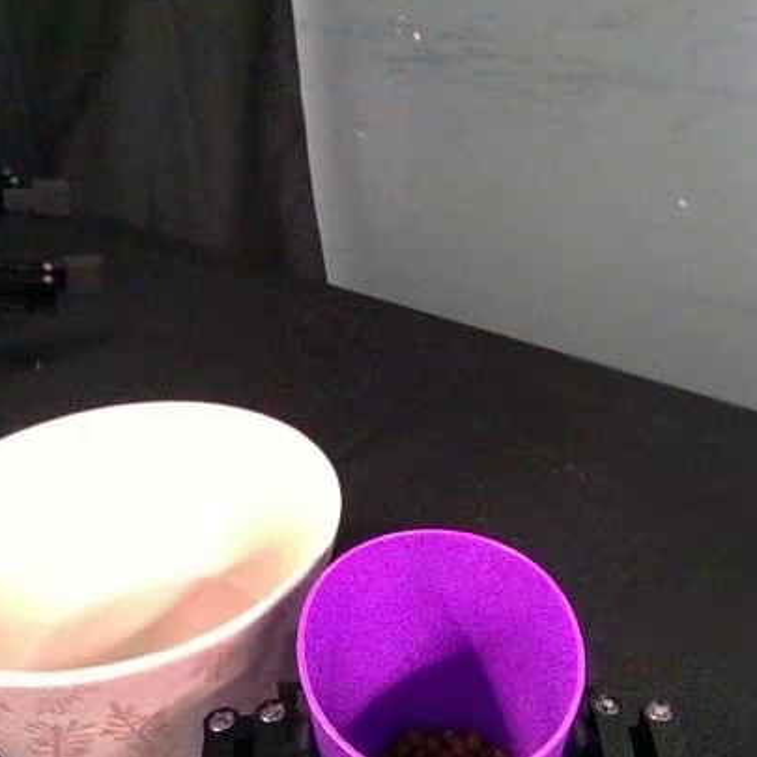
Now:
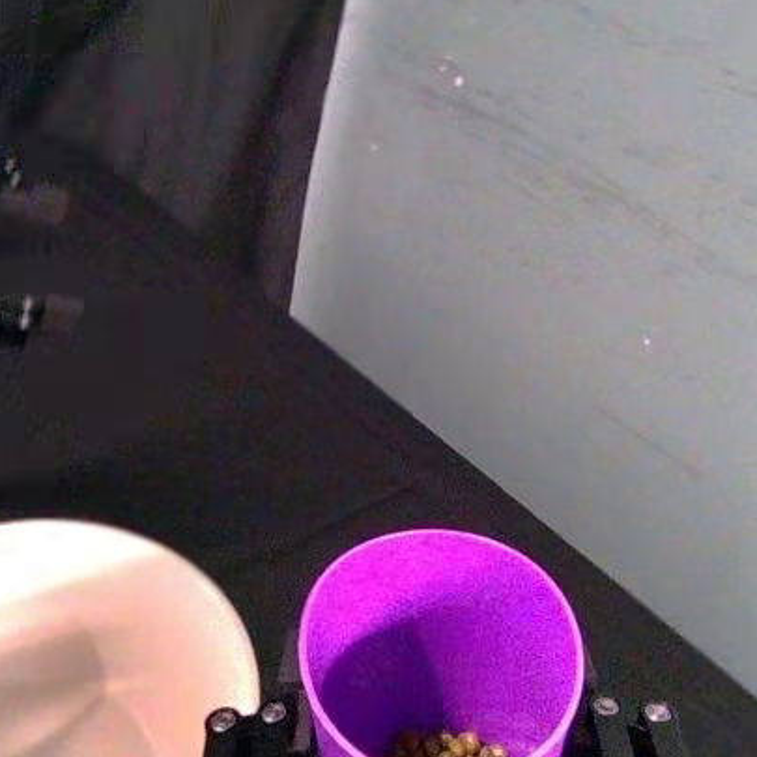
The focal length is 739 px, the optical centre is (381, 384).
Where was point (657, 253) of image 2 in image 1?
[661, 112]
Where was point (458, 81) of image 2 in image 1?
[417, 35]
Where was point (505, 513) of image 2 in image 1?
[581, 370]
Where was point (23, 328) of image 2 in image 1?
[48, 286]
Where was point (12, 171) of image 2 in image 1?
[10, 174]
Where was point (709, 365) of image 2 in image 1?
[753, 199]
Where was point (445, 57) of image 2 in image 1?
[398, 18]
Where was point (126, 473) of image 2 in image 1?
hidden
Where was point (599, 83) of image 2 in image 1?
out of view
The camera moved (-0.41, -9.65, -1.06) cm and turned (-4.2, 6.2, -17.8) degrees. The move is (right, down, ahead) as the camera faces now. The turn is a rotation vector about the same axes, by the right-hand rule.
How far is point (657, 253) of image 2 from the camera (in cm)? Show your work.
Match in image 1: (661, 112)
Lens distortion: small
With the camera's turn undone = (661, 112) rotated by (4.2, -6.2, 17.8) degrees = (656, 148)
Parallax in y = 148 − 253 = -105 px
Pixels from centre = 148 − 384 = -236 px
Depth = (focal length × move down − pixels from centre × move ahead) ÷ parallax = (739 × (-9.65) − (-236) × (-1.06)) ÷ (-105) = (-7131.35 − 250.16) ÷ (-105) = -7381.51 ÷ (-105) = 70.3 cm
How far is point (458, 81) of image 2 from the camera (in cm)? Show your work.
Match in image 1: (417, 35)
Lens distortion: small
With the camera's turn undone = (417, 35) rotated by (4.2, -6.2, 17.8) degrees = (455, -13)
Parallax in y = -13 − 81 = -94 px
Pixels from centre = -13 − 384 = -397 px
Depth = (focal length × move down − pixels from centre × move ahead) ÷ parallax = (739 × (-9.65) − (-397) × (-1.06)) ÷ (-94) = (-7131.35 − 420.82) ÷ (-94) = -7552.17 ÷ (-94) = 80.3 cm
